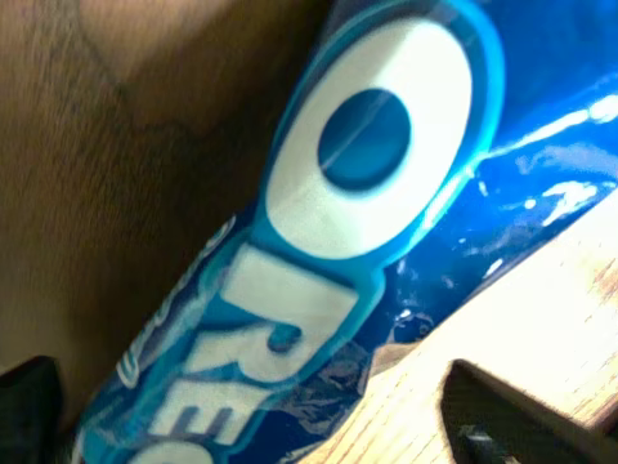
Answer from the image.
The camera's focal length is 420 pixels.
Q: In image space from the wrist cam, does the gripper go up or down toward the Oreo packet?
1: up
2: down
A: 1: up
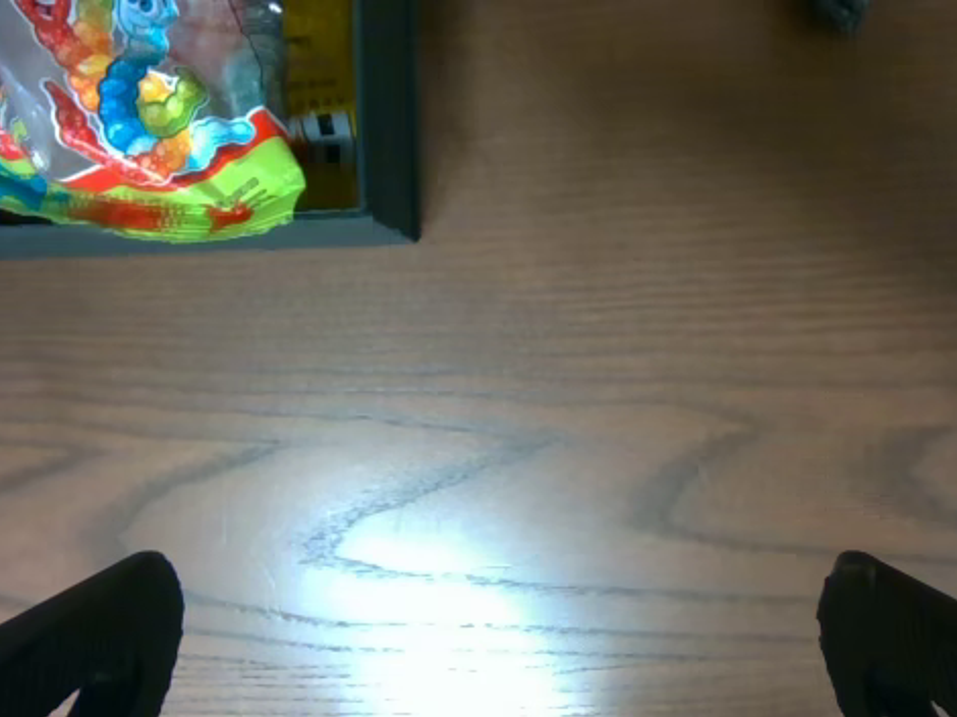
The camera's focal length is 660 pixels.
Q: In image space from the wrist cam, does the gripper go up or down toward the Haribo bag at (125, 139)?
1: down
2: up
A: 2: up
